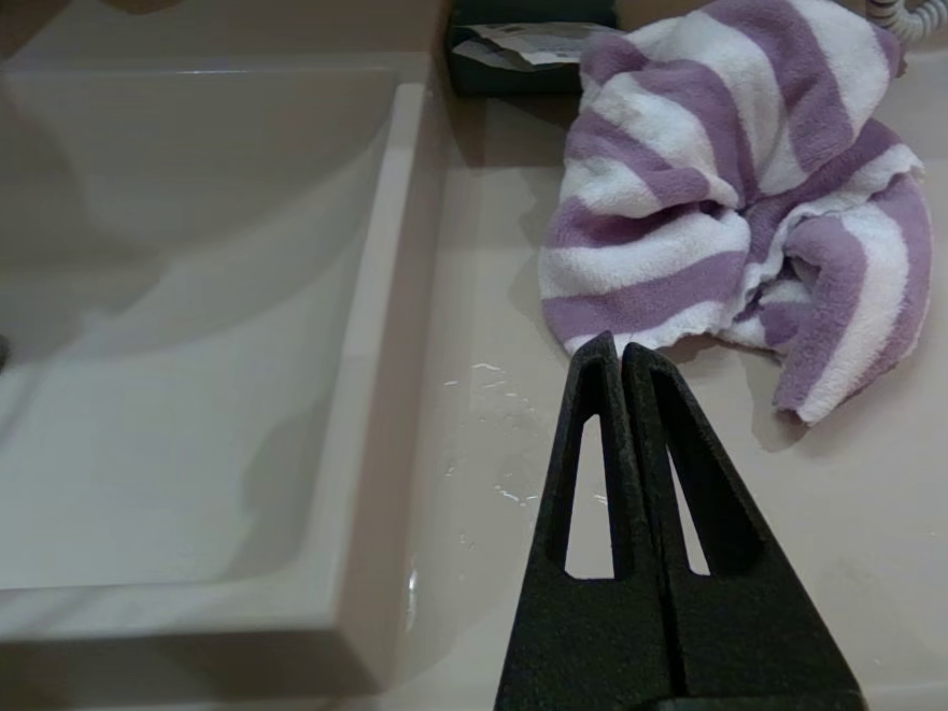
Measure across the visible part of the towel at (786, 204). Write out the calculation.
True size ≈ 16.6 cm
Opposite edges: (564, 158), (930, 235)
Apparent size = √((930 - 564)² + (235 - 158)²) = 374 px
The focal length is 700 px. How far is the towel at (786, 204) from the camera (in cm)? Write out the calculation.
Distance from the camera = focal length × true size / apparent size = 700 × 16.6 / 374 = 31.1 cm
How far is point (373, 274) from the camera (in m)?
0.280
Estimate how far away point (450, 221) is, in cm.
37.3
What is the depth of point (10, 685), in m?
0.218
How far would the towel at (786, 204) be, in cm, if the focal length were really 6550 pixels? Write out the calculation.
Distance from the camera = focal length × true size / apparent size = 6550 × 16.6 / 374 = 290.7 cm
